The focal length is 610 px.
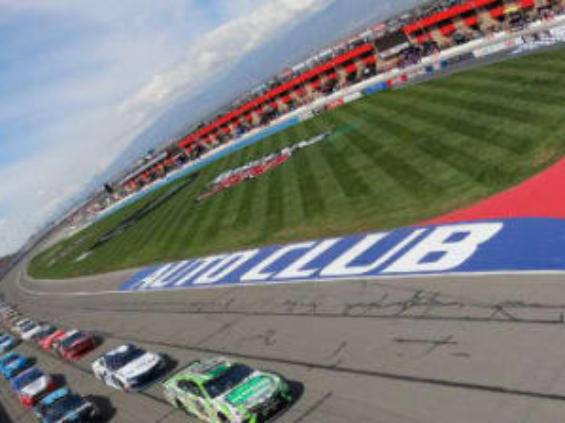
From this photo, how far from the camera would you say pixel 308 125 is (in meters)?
63.3

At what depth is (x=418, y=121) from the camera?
42139 mm

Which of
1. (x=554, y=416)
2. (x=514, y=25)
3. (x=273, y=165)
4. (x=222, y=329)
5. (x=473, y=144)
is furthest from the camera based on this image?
(x=514, y=25)

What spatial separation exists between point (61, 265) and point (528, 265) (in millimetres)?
57797

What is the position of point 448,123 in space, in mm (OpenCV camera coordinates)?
(10039, -5180, 38329)

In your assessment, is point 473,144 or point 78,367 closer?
point 78,367

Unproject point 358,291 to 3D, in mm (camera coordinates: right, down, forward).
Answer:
(2693, 2921, 21861)

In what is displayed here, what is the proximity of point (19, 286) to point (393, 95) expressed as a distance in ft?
153

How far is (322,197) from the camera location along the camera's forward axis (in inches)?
1399

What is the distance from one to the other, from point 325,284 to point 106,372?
897 centimetres

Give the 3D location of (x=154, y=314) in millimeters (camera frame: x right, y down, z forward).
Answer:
(-6503, 5243, 30365)

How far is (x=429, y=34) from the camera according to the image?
81.8 m

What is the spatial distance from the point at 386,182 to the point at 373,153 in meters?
7.06

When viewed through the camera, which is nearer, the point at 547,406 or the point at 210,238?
the point at 547,406

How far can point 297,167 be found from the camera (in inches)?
1797

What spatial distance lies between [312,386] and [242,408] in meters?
2.32

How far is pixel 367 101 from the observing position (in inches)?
2349

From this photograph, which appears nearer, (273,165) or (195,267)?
(195,267)

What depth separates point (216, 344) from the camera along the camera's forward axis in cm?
2236

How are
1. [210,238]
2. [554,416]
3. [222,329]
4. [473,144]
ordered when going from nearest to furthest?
[554,416] < [222,329] < [473,144] < [210,238]

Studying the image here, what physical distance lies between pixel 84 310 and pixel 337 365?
26.9 metres

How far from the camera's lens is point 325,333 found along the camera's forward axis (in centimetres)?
1948

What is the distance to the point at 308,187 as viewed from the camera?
38.7 metres
